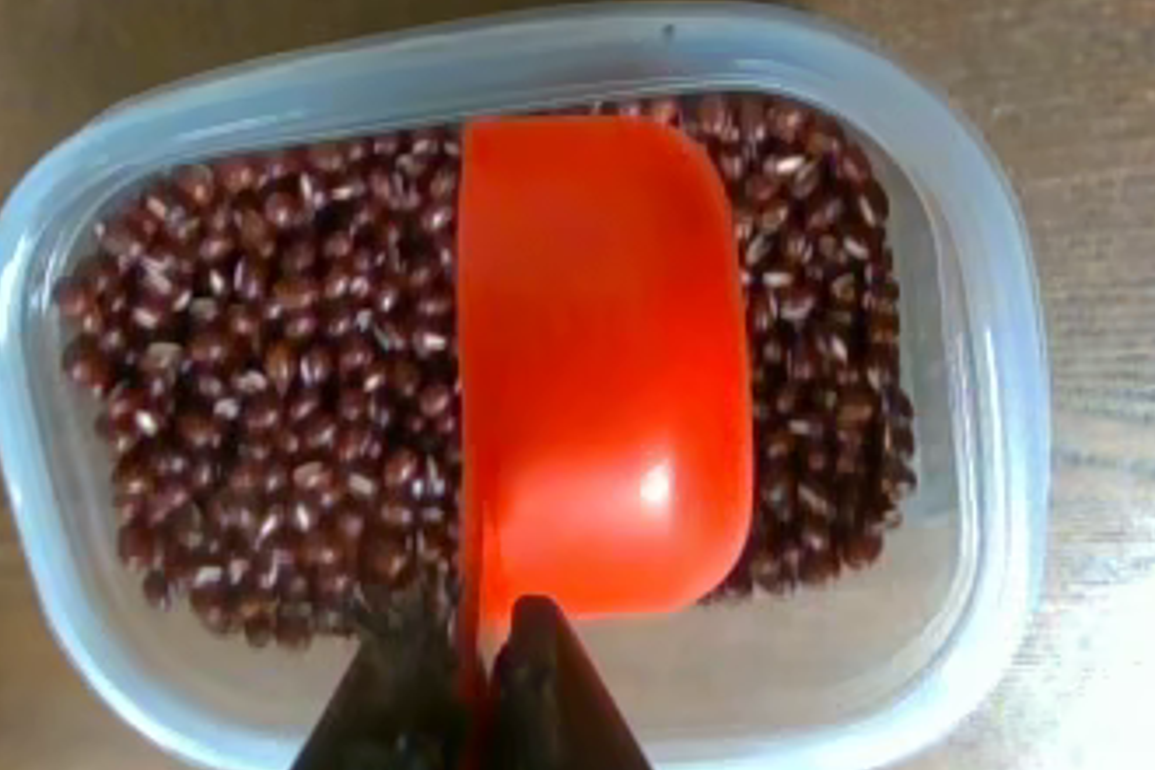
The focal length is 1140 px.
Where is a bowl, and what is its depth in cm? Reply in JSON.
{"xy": [792, 691], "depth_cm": 17.8}
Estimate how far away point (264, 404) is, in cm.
19.8
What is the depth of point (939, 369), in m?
0.164
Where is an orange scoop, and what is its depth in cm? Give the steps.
Position in the image: (596, 285)
Opposite edges: (464, 377), (747, 370)
Span in the image = sqrt((747 - 464)^2 + (377 - 370)^2) = 283 px
Real span: about 2.7 cm
Depth = focal length * real span / span in the image = 1140 * 2.7 / 283 = 10.9 cm
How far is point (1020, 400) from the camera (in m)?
0.152
